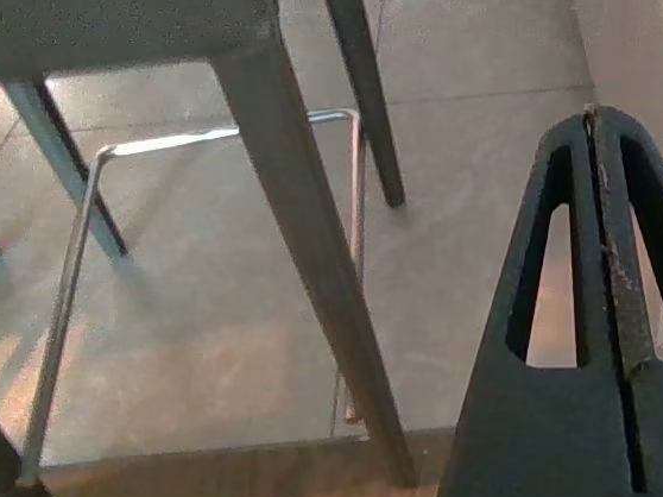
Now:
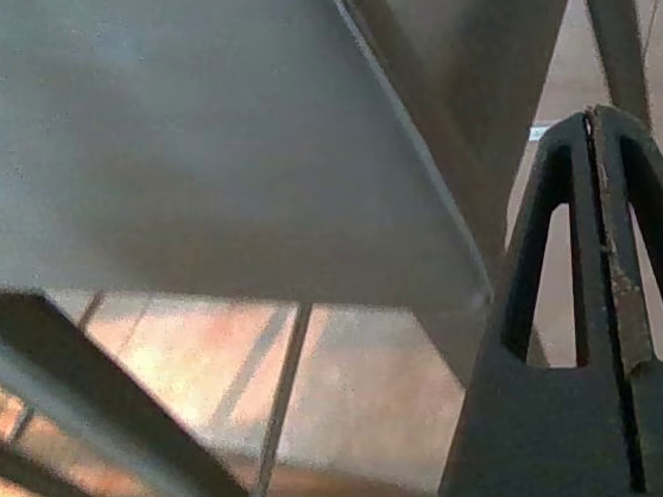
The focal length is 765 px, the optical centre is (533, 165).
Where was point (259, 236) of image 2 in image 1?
out of view
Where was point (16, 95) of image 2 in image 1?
out of view
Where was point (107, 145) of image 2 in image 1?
out of view
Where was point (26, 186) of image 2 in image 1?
out of view
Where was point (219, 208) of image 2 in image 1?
out of view
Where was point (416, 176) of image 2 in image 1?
out of view
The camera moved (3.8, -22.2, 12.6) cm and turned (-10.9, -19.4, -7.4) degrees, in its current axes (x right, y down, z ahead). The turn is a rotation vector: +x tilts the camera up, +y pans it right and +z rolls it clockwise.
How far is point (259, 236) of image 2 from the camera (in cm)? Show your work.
Match in image 1: out of view, so can't triangulate
Depth ~ 27.6 cm
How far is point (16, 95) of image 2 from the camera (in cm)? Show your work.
Match in image 1: out of view, so can't triangulate
Depth ~ 22.9 cm
